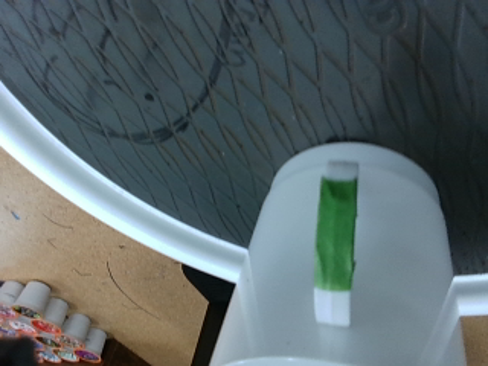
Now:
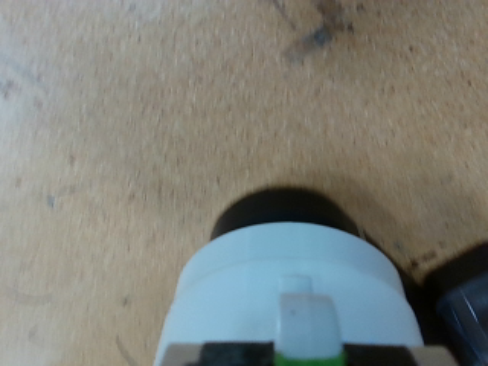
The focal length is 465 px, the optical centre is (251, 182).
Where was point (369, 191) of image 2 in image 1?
hidden
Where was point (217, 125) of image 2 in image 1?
hidden
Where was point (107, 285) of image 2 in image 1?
[112, 238]
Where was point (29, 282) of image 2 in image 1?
[60, 218]
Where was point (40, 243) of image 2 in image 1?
hidden
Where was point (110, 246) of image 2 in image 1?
hidden
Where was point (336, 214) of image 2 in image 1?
hidden
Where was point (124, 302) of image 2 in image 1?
[120, 250]
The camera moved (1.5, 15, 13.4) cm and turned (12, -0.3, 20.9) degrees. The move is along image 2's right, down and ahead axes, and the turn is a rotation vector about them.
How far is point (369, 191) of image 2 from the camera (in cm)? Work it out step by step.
In image 1: hidden, so can't triangulate
Estimated depth: about 36.3 cm
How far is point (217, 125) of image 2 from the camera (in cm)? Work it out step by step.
In image 1: hidden, so can't triangulate
Estimated depth: about 32.4 cm
